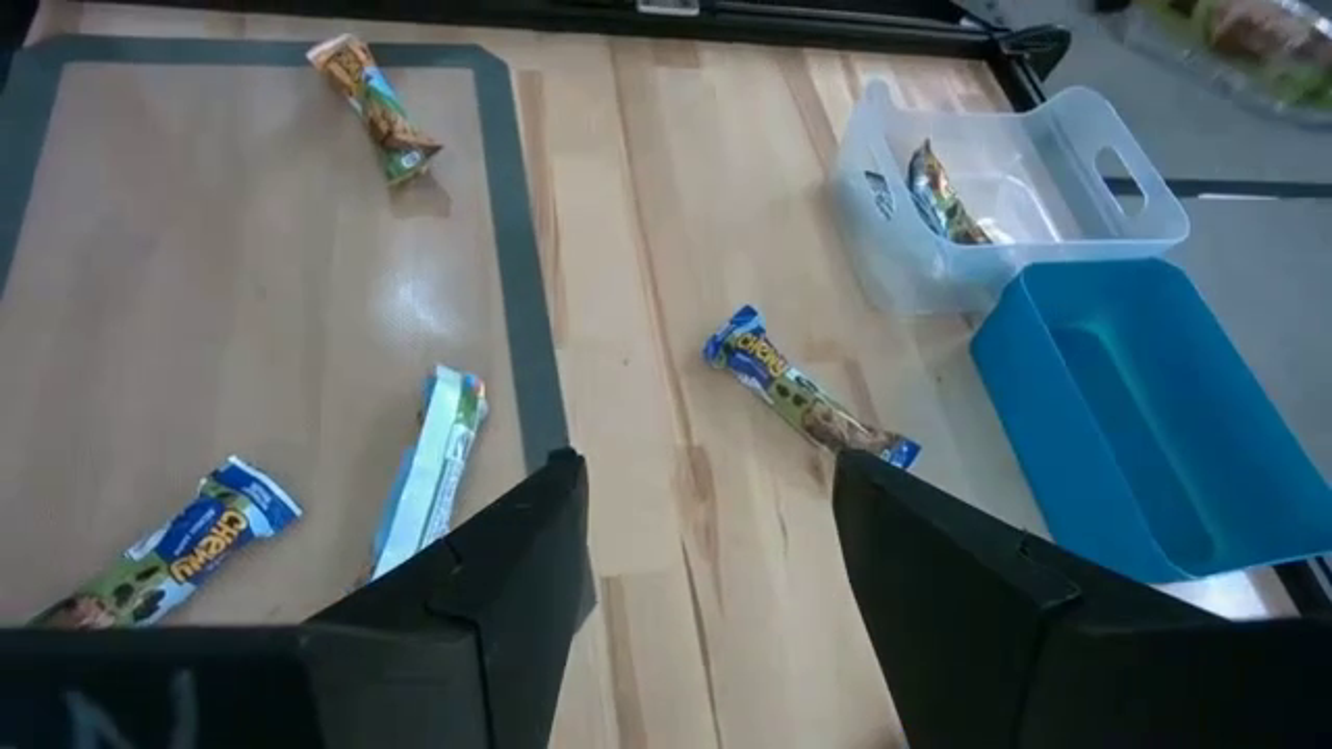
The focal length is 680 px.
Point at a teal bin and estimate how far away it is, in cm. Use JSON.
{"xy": [1172, 475], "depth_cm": 42.2}
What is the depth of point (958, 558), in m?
0.071
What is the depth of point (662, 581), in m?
0.335
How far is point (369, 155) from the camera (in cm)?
42.9
